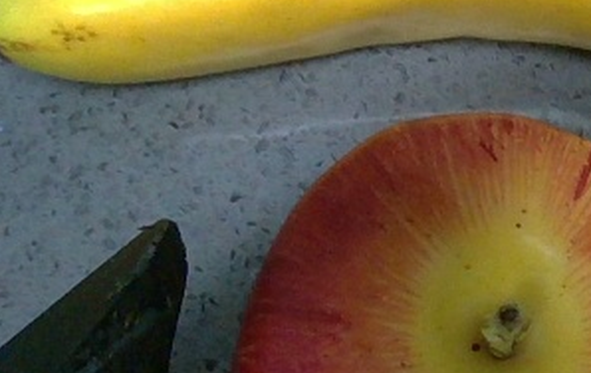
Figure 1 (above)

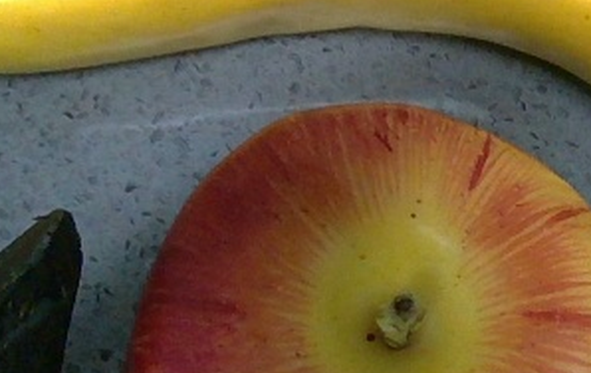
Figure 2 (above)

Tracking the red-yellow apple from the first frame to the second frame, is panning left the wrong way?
no

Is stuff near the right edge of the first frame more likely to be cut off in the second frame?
no

